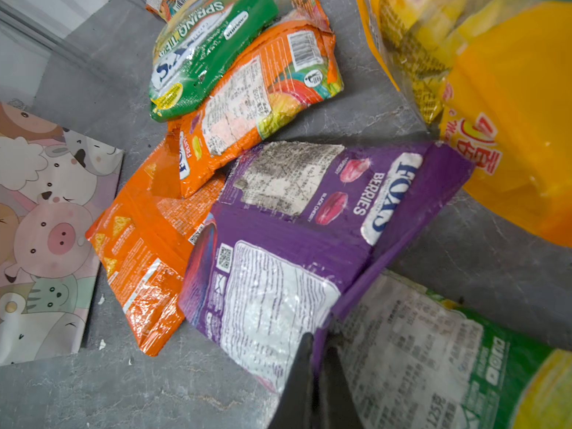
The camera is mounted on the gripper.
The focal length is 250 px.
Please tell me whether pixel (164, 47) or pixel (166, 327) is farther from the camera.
pixel (164, 47)
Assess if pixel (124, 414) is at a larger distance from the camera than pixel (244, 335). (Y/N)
Y
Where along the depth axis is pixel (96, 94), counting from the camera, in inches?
17.0 in
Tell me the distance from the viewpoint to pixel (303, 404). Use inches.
2.5 in
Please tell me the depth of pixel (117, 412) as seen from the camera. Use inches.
9.2 in
